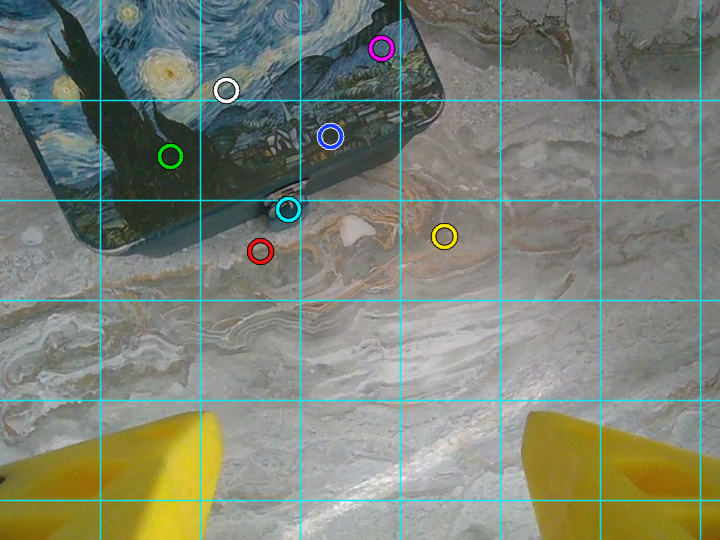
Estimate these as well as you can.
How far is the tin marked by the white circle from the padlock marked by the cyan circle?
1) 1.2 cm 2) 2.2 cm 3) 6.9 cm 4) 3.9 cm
3
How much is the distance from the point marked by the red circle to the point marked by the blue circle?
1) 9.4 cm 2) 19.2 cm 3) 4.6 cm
1
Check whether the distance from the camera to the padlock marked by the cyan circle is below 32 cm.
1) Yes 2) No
1
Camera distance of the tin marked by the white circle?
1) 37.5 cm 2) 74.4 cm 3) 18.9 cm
3
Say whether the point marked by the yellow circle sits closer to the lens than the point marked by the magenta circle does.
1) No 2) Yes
1
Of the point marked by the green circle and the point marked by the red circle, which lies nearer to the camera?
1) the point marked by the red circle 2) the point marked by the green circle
2
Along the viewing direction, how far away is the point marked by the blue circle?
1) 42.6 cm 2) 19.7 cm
2
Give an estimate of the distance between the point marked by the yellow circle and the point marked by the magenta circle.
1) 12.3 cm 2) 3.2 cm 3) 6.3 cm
1
